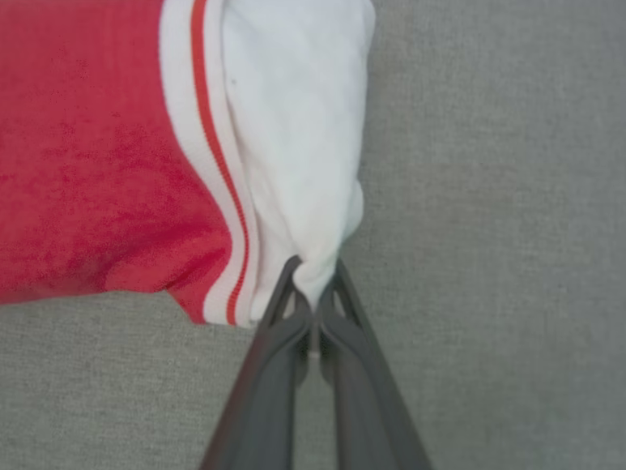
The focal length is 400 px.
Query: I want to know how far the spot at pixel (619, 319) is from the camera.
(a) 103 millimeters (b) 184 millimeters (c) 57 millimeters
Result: b
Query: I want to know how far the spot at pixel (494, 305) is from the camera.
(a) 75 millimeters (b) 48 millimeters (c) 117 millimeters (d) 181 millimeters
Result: d
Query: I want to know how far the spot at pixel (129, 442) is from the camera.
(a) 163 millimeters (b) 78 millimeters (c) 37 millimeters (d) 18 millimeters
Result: a
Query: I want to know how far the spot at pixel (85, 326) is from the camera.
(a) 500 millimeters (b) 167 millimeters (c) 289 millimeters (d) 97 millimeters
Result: b
